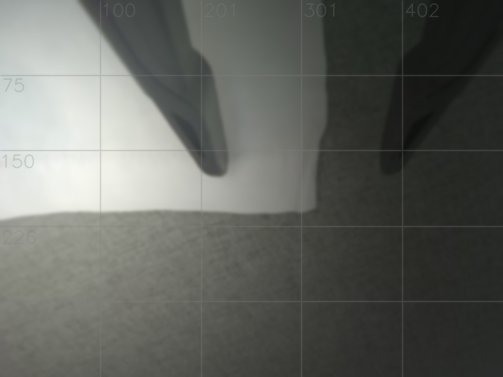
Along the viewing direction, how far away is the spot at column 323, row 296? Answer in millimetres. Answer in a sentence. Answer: It's roughly 129 mm from the lens.
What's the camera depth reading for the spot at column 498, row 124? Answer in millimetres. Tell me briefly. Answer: About 97 mm.
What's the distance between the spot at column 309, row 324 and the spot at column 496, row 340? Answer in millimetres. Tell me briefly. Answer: Somewhere around 71 mm.
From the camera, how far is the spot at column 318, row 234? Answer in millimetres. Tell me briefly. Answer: Maybe 119 mm.
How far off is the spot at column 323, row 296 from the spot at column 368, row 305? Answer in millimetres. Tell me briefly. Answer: Roughly 17 mm in a straight line.
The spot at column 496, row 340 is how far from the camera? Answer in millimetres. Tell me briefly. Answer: Around 129 mm.
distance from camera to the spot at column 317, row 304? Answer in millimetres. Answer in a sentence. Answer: The spot at column 317, row 304 sits about 130 mm away.
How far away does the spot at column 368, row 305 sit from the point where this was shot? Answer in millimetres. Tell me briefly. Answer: Around 128 mm.
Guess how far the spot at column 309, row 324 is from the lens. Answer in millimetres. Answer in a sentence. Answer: It's 134 mm away.
